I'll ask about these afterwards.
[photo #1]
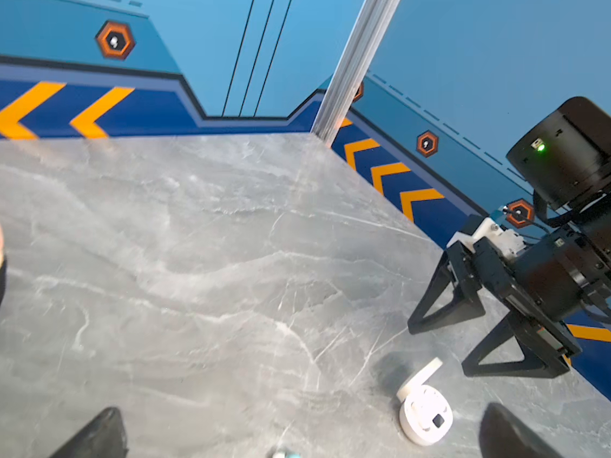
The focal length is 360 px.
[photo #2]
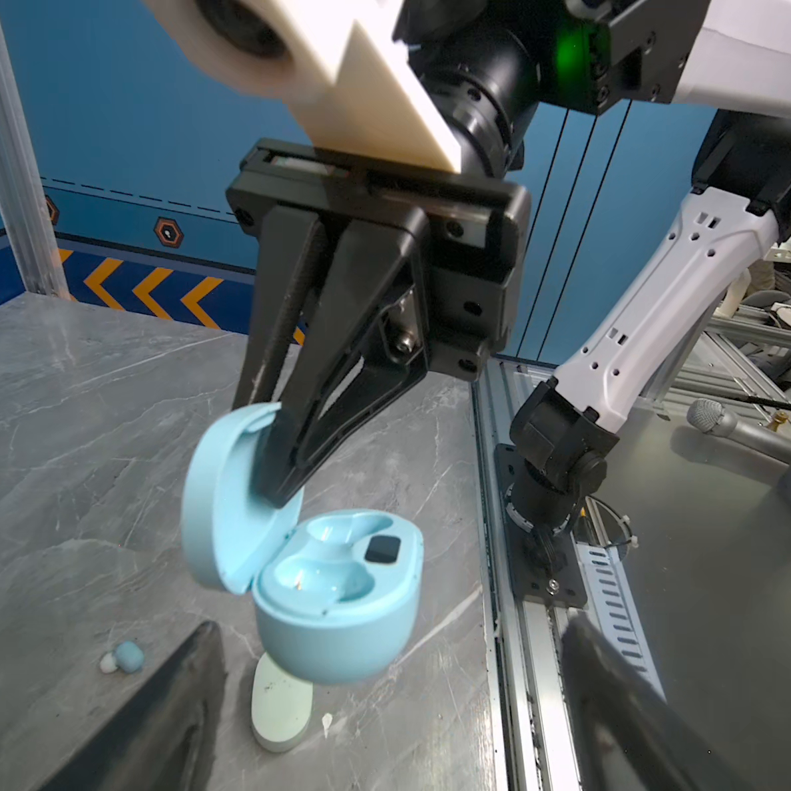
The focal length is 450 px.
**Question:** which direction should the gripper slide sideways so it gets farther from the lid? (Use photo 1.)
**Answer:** left

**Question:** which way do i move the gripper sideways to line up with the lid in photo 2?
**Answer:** left

